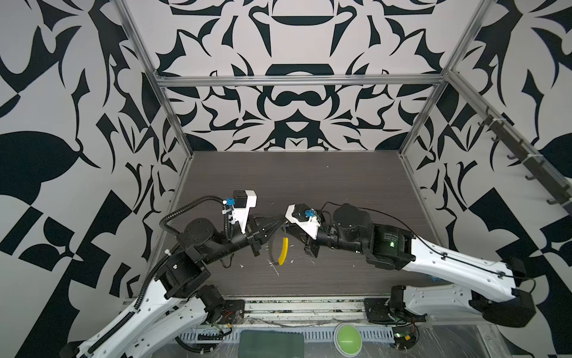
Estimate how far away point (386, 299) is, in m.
0.774
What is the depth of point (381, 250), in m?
0.450
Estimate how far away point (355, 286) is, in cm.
80.9
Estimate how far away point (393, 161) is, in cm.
123.1
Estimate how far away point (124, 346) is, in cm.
43.7
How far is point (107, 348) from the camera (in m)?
0.410
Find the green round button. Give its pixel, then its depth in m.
(347, 339), 0.696 m
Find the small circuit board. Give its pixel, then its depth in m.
(405, 337), 0.713 m
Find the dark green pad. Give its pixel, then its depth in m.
(268, 344), 0.697 m
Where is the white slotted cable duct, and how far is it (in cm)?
(190, 334), 71.6 cm
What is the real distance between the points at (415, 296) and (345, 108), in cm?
80.5
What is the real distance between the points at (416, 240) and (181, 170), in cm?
112.8
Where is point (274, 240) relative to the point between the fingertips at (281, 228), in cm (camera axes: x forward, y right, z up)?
1.2, -2.0, -3.6
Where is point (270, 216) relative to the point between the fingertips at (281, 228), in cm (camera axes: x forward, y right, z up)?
-5.3, -2.6, 4.0
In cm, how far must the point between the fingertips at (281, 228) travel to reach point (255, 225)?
10.5
